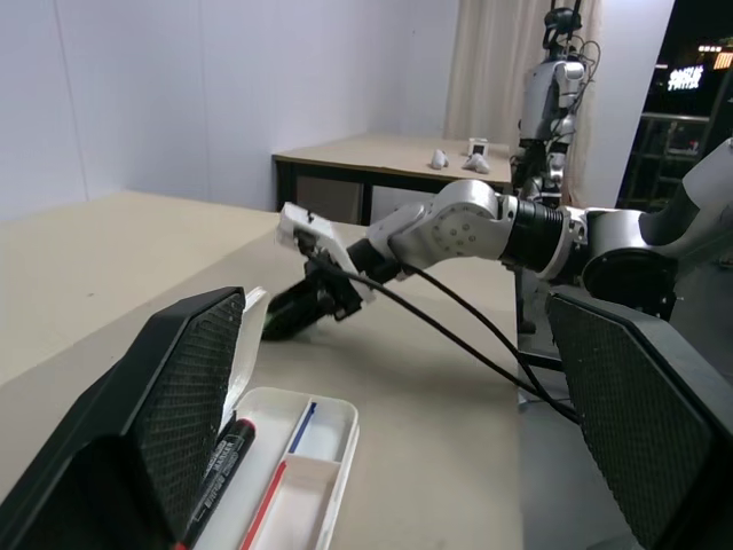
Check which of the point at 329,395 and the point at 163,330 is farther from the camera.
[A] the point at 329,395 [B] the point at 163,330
A
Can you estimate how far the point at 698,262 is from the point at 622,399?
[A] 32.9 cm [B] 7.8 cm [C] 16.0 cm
A
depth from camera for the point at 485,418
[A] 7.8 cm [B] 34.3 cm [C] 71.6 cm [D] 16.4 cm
B
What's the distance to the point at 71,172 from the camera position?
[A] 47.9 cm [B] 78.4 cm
B
